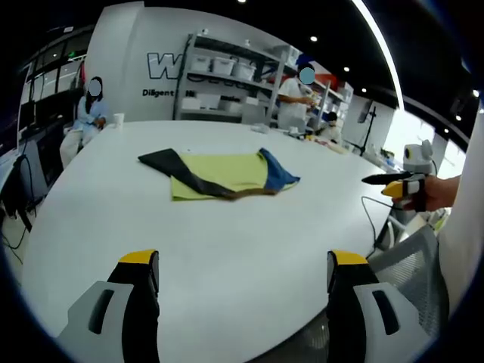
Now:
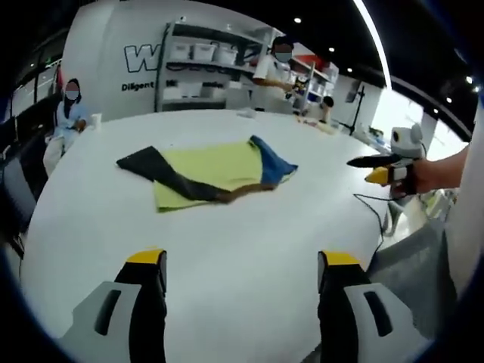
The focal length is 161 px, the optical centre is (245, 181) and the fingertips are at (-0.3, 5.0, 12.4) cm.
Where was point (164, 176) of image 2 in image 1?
[180, 174]
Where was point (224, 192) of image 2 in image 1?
[230, 191]
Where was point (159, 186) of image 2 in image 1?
[175, 181]
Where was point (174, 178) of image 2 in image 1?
[188, 176]
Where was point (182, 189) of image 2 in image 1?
[195, 185]
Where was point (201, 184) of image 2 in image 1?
[212, 184]
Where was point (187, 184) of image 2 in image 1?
[199, 182]
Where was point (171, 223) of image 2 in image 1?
[183, 212]
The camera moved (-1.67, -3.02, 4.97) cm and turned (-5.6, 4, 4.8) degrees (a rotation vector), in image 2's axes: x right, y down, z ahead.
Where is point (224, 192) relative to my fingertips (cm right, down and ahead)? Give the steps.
Same point in image 1: (230, 191)
Lens distortion: small
Corrected for the turn = (230, 191) rotated by (5.6, -4, -4.8) degrees = (219, 177)
Shift in y = 177 - 192 = -15 px
Pixels from centre = 177 - 181 = -4 px
Depth = (focal length × move down - pixels from centre × move ahead) / shift = (161 × (-3.02) - (-4) × 4.97) / (-15) = (-486.22 - (-19.88)) / (-15) = -466.34 / (-15) = 31.1 cm
Right of the camera = (x - centre x) × depth / focal length = (224 - 245) × 31.1 / 161 = -4.1 cm
Down from the camera = (y - centre y) × depth / focal length = (192 - 181) × 31.1 / 161 = 2.1 cm
From the fingertips = (right, down, depth) - fingertips = (-4.1, 2.1, 31.1) - (-0.3, 5.0, 12.4) = (-3.8, -2.9, 18.7) cm
Between the fingers? no
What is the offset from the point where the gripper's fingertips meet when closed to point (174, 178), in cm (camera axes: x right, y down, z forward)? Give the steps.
Same point in image 1: (188, 176)
Lens distortion: small
Corrected for the turn = (188, 176) rotated by (5.6, -4, -4.8) degrees = (174, 165)
Shift in y = 165 - 178 = -13 px
Pixels from centre = 165 - 181 = -16 px
Depth = (focal length × move down - pixels from centre × move ahead) / shift = (161 × (-3.02) - (-16) × 4.97) / (-13) = (-486.22 - (-79.52)) / (-13) = -406.7 / (-13) = 31.3 cm
Right of the camera ≈ -14.8 cm
Down from the camera ≈ -0.5 cm
From the fingertips = (right, down, depth) - fingertips = (-14.8, -0.5, 31.3) - (-0.3, 5.0, 12.4) = (-14.5, -5.5, 18.9) cm
Between the fingers? no
